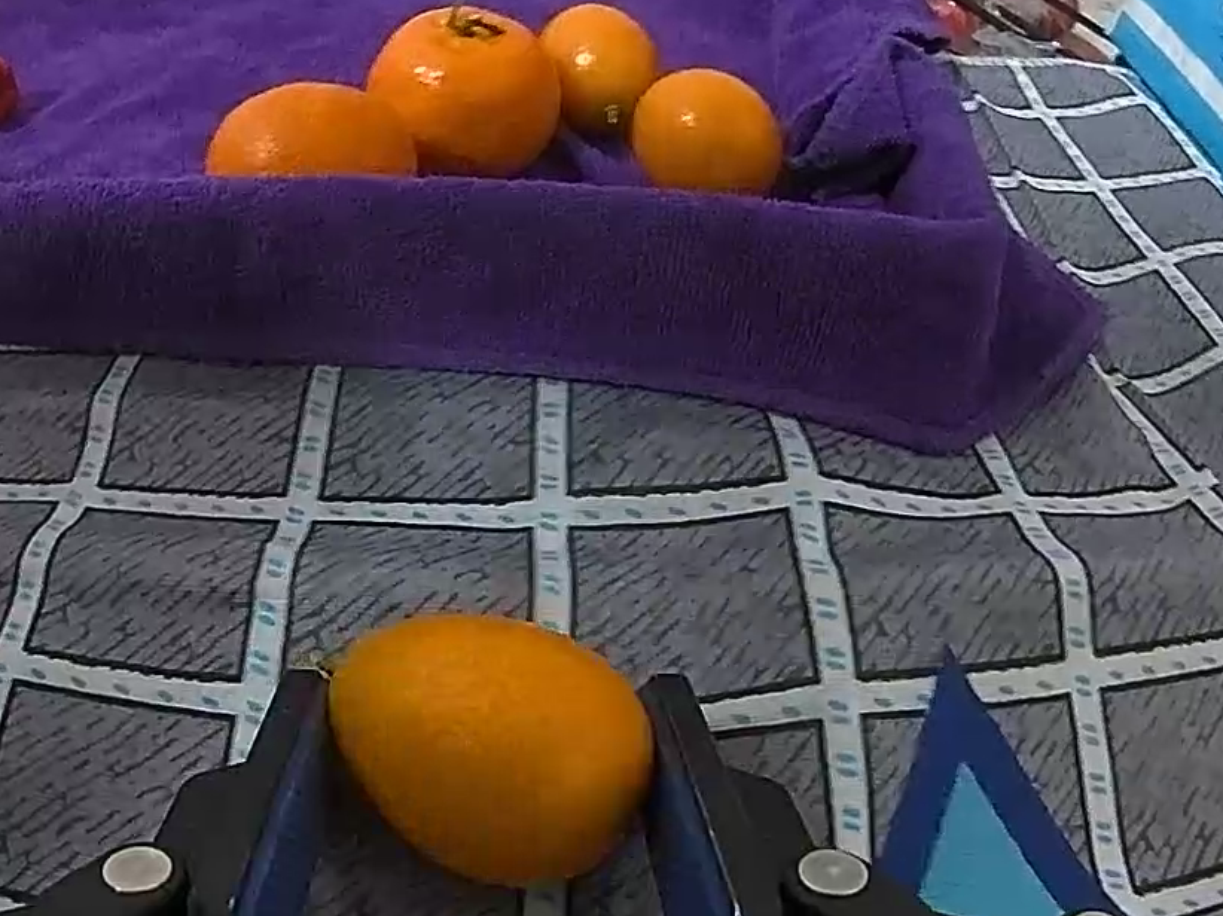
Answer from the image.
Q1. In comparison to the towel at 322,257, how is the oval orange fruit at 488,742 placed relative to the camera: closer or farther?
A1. closer

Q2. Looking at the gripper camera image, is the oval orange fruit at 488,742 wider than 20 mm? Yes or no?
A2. Yes.

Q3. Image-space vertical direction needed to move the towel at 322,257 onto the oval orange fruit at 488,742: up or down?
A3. down

